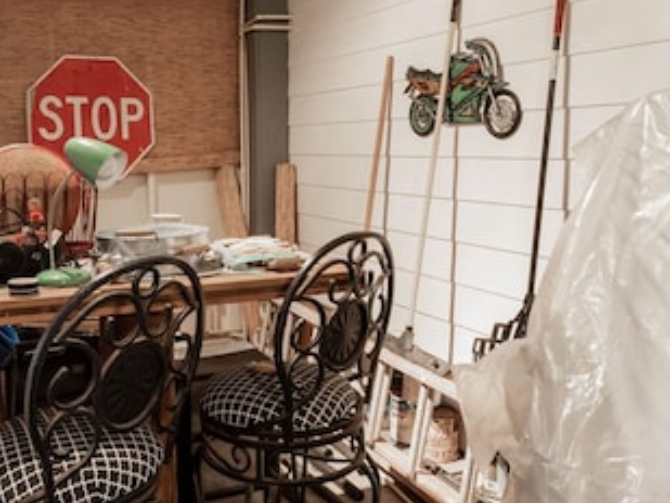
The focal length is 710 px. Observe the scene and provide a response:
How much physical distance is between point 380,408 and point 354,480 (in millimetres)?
311

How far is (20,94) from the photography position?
158 inches

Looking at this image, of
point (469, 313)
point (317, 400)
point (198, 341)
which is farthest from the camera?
point (469, 313)

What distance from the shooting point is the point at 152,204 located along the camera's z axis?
4.54 m

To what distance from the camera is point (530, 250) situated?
104 inches

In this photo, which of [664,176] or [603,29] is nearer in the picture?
[664,176]

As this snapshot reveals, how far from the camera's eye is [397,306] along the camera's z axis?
3521 mm

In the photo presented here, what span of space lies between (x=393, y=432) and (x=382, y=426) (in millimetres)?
95

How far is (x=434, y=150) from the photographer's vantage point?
2.98 meters

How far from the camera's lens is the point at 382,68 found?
11.4 ft

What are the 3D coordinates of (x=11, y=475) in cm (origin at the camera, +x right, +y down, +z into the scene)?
(-65, 45, 150)

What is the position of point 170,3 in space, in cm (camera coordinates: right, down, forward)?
(-105, -159, 435)

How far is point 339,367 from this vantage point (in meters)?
1.90

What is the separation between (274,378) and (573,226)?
925 mm

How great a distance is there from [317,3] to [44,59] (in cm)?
165

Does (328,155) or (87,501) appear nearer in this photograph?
(87,501)

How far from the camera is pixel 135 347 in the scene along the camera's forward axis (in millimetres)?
1481

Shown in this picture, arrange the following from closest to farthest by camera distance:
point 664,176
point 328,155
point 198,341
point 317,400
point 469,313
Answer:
point 664,176, point 198,341, point 317,400, point 469,313, point 328,155

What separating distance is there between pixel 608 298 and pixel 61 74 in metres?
3.59

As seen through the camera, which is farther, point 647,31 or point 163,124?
point 163,124

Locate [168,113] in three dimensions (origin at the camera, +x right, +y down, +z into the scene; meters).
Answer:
(-1.07, -0.89, 4.44)

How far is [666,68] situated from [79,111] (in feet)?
10.8

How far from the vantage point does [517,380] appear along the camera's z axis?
1.69 m
